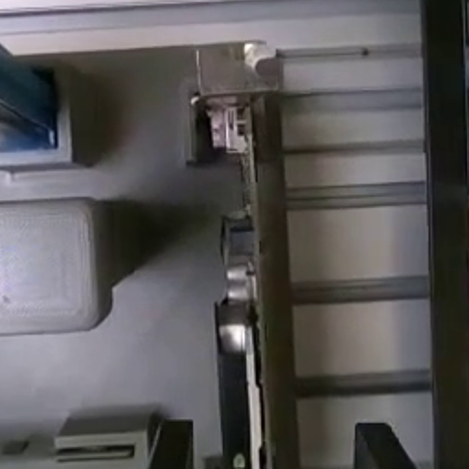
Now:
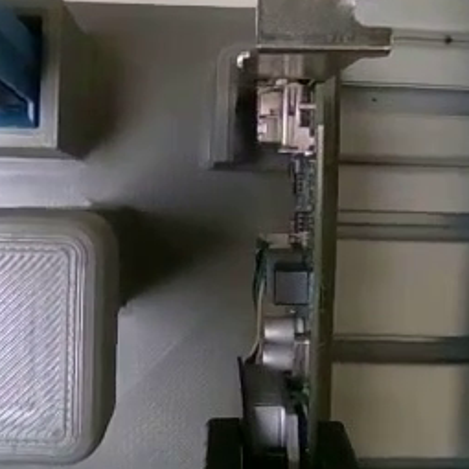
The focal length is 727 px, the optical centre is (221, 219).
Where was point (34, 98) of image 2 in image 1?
[53, 127]
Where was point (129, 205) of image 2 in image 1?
[128, 197]
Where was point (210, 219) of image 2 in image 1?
[192, 204]
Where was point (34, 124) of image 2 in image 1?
[54, 146]
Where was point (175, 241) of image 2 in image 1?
[167, 223]
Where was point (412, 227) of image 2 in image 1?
[348, 197]
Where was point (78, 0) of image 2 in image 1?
[80, 49]
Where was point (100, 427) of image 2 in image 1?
[101, 310]
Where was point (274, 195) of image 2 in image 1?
[239, 182]
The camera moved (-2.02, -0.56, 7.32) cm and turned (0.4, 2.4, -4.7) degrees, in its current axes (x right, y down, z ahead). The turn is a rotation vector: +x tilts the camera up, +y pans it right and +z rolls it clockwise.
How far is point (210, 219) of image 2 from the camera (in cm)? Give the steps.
Match in image 1: (192, 204)
Lens distortion: small
Corrected for the turn = (192, 204) rotated by (-0.4, -2.4, 4.7) degrees = (163, 205)
Parallax in x = 163 - 210 = -47 px
Pixels from centre = 163 - 221 = -58 px
Depth = (focal length * move right - pixels from centre * move ahead) / parallax = (727 * (-2.02) - (-58) * 7.32) / (-47) = (-1468.54 - (-424.56)) / (-47) = -1043.98 / (-47) = 22.2 cm
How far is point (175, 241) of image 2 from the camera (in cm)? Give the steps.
Match in image 1: (167, 223)
Lens distortion: small
Corrected for the turn = (167, 223) rotated by (-0.4, -2.4, 4.7) degrees = (136, 222)
Parallax in x = 136 - 175 = -39 px
Pixels from centre = 136 - 221 = -85 px
Depth = (focal length * move right - pixels from centre * move ahead) / parallax = (727 * (-2.02) - (-85) * 7.32) / (-39) = (-1468.54 - (-622.2)) / (-39) = -846.34 / (-39) = 21.7 cm
